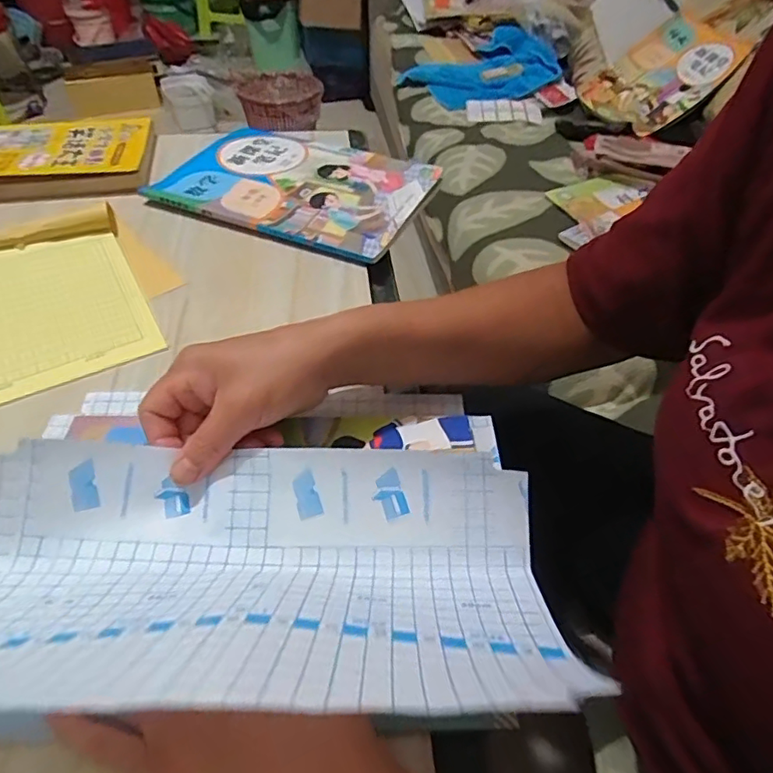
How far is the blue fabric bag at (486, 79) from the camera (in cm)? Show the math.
Endpoints: (397, 86), (561, 70)
Actual size: about 37.0 cm
Size in the image = sqrt((561 - 397)^2 + (86 - 70)^2) = 165 px
Focal length: about 560 px
Depth = focal length * actual size / size in the image = 560 * 37.0 / 165 = 125.6 cm
